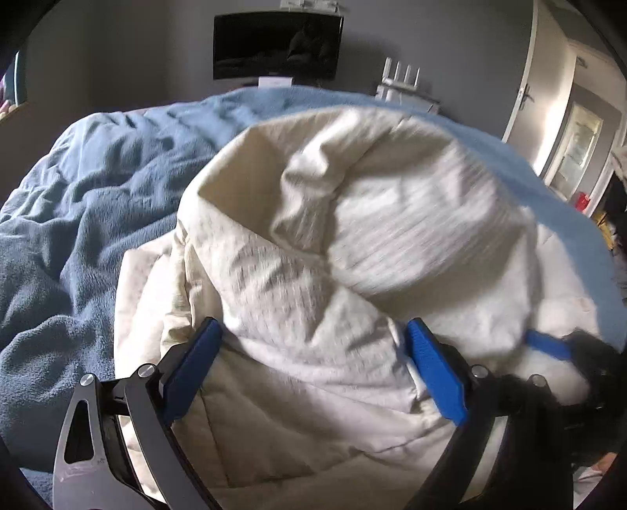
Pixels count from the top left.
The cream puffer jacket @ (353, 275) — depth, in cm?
The cream puffer jacket @ (353, 275) sits about 12 centimeters away.
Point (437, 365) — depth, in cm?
Point (437, 365) sits about 7 centimeters away.
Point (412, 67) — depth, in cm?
Point (412, 67) sits about 115 centimeters away.
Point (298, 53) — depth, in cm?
Point (298, 53) sits about 102 centimeters away.
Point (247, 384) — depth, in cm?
Point (247, 384) sits about 10 centimeters away.
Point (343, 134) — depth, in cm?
Point (343, 134) sits about 12 centimeters away.
